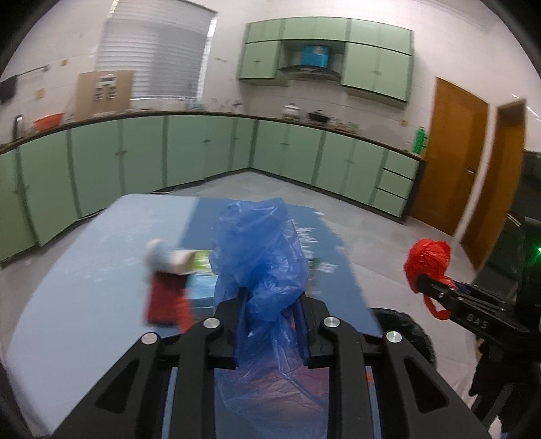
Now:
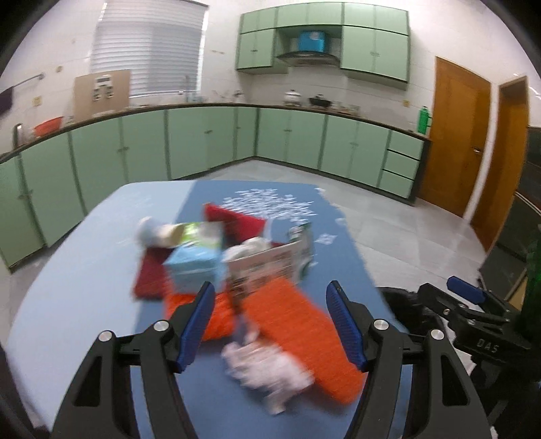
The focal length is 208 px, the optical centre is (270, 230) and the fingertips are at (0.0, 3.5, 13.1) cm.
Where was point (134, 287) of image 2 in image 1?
[145, 311]
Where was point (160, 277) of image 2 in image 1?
[172, 304]
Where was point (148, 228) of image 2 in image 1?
[158, 253]
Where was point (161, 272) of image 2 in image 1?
[172, 298]
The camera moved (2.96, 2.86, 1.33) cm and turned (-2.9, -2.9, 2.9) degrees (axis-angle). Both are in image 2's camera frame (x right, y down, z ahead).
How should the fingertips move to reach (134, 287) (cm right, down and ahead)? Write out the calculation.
Match in image 1: (145, 311)
Lens distortion: too large to triangulate
Depth by eye ≈ 20.6 cm
Right of the camera ≈ -16.6 cm
Down from the camera ≈ 7.0 cm
From the fingertips = (right, down, depth) - fingertips = (-16.6, 7.0, 20.6) - (0.0, 3.5, 13.1) = (-16.6, 3.5, 7.5) cm
Between the fingers? no
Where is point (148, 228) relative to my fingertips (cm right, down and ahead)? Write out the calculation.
Match in image 1: (158, 253)
Lens distortion: too large to triangulate
Depth by eye ≈ 25.1 cm
Right of the camera ≈ -16.9 cm
Down from the camera ≈ -0.2 cm
From the fingertips = (right, down, depth) - fingertips = (-16.9, -0.2, 25.1) - (0.0, 3.5, 13.1) = (-16.9, -3.7, 12.0) cm
Between the fingers? no
